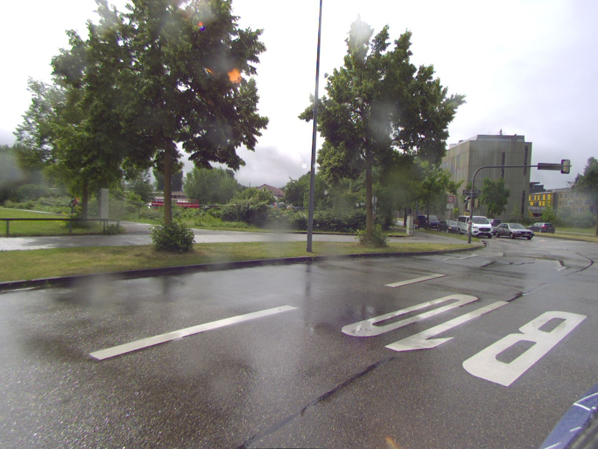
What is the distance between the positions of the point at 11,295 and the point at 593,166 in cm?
6309

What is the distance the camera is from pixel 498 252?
18755 millimetres

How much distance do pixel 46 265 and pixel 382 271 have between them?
8.33 metres

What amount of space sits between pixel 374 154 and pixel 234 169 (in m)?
7.66

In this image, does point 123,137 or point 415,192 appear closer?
point 123,137

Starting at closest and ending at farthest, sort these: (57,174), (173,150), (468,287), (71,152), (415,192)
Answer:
(468,287) < (71,152) < (173,150) < (57,174) < (415,192)

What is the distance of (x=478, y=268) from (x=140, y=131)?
1151 centimetres

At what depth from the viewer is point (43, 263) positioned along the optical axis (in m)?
8.89

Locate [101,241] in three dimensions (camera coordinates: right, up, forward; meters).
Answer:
(-7.39, -0.61, 13.68)

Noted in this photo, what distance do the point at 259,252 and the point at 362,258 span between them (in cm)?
394

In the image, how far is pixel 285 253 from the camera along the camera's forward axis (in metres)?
12.9

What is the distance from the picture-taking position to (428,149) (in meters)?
18.5

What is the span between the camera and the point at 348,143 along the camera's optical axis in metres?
17.0

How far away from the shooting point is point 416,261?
43.5ft

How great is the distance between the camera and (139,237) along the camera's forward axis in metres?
15.6

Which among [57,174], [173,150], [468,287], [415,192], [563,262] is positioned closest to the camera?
[468,287]

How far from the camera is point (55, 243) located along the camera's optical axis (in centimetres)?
1248

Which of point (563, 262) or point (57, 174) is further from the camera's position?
point (57, 174)

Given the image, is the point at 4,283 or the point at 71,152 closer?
the point at 4,283

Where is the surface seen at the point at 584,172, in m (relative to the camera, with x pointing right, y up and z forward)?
(41.15, 7.19, 54.70)

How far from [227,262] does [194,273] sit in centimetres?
153

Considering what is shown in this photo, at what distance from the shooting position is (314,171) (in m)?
14.0

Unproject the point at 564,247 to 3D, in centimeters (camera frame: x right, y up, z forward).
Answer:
(1641, -138, 2346)
